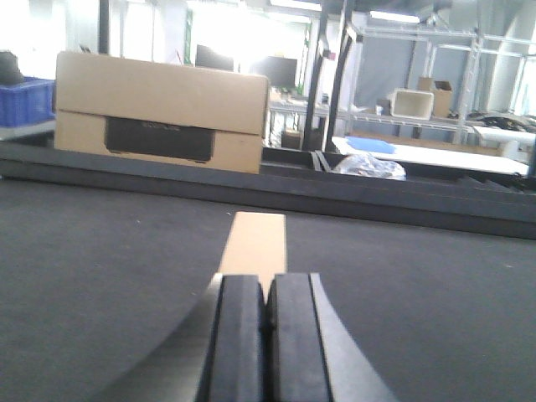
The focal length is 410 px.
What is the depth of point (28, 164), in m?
0.960
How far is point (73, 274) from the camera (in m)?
0.586
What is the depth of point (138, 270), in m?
0.616
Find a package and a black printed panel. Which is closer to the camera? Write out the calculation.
Package: at (255, 244), depth ≈ 38.3 cm
Black printed panel: at (159, 141), depth ≈ 95.7 cm
Depths: 38.3 < 95.7
Closer to the camera: package
